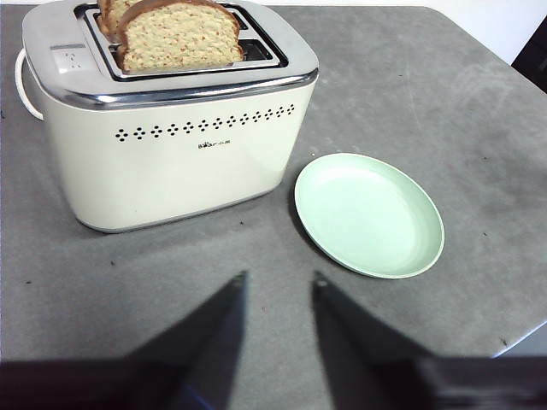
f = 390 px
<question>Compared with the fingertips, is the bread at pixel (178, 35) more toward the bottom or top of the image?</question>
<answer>top</answer>
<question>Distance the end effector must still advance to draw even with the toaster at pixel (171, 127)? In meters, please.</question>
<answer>about 0.208 meters</answer>
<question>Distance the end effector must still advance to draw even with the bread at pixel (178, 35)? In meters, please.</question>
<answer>about 0.235 meters</answer>
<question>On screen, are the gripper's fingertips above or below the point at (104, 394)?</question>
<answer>above</answer>
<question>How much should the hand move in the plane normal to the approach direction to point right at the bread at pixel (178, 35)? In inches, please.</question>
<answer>3.3 inches to the left; 3.6 inches up</answer>
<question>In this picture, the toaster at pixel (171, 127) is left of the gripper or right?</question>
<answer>left</answer>
